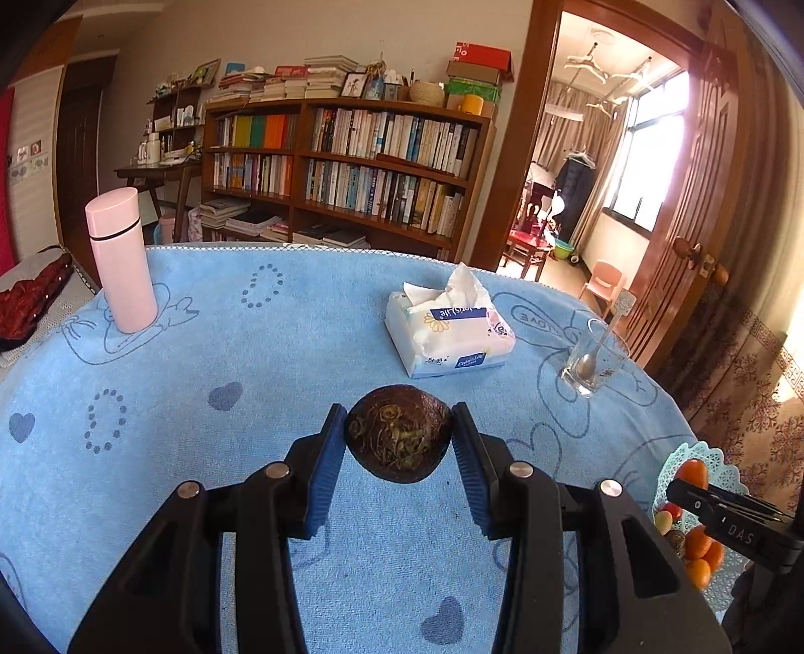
Suppose you list the objects from nearest to farthest relative to the camera. Is the dark brown round fruit seen at (x=398, y=433) listed later than the tissue pack? -> No.
A shout from the camera bounces off each object. Which of the dark brown round fruit seen at (x=398, y=433) or the tissue pack sends its echo back slower? -> The tissue pack.
If paint floods the photo upward from the bottom, does the dark brown round fruit seen at (x=398, y=433) stay clear of it longer than the tissue pack? -> No.
